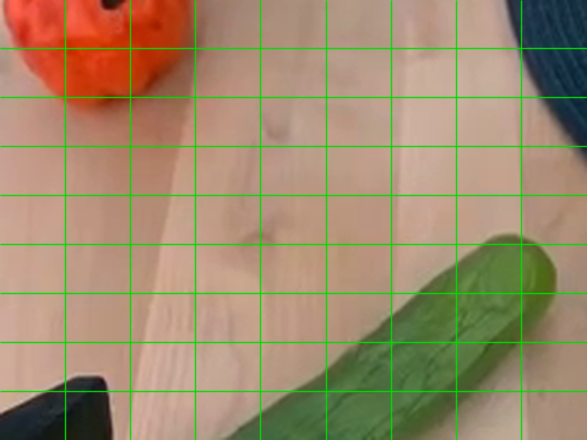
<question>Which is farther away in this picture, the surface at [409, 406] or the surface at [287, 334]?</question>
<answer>the surface at [287, 334]</answer>
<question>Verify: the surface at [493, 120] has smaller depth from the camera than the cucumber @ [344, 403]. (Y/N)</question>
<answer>N</answer>
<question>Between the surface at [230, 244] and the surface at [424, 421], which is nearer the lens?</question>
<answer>the surface at [424, 421]</answer>
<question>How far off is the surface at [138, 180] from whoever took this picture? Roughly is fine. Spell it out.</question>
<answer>fourteen inches</answer>
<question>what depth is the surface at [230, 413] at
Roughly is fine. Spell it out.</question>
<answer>eleven inches</answer>
